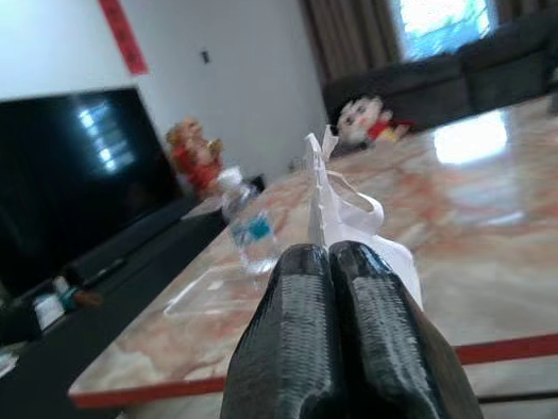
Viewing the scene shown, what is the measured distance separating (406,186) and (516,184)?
0.572 feet

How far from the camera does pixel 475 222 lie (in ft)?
1.487

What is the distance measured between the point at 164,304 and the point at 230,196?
161 millimetres

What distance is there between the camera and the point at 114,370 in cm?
42.9

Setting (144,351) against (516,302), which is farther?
(144,351)

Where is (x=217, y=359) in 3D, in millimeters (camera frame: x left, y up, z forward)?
(54, -133, 378)

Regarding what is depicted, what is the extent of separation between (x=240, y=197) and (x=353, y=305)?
0.480 meters

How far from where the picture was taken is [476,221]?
45.5cm

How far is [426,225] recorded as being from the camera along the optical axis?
19.45 inches

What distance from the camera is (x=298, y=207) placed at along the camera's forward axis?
0.778m

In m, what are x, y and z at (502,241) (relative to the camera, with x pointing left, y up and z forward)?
(-0.210, -0.030, 0.397)

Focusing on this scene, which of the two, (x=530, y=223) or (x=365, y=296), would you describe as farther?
(x=530, y=223)

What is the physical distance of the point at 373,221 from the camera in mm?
152

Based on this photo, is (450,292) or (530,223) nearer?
(450,292)

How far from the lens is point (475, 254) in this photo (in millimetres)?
390

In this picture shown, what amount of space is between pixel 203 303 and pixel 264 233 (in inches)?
4.44

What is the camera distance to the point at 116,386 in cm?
39.9
